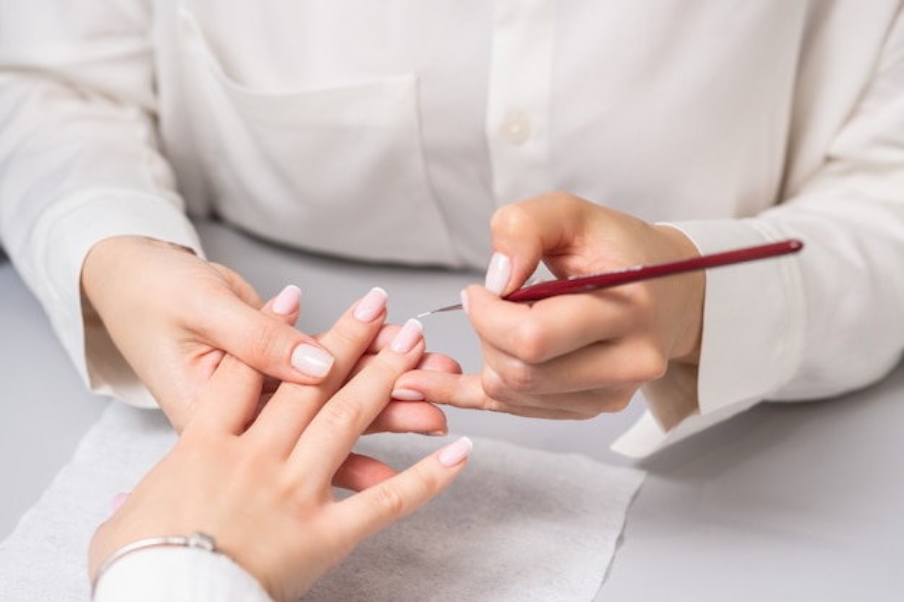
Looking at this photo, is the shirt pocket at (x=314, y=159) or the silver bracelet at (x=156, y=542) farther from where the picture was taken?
the shirt pocket
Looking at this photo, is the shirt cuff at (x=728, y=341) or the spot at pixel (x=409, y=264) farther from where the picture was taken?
the spot at pixel (x=409, y=264)
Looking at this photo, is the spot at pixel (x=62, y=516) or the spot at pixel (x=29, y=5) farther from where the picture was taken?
the spot at pixel (x=29, y=5)
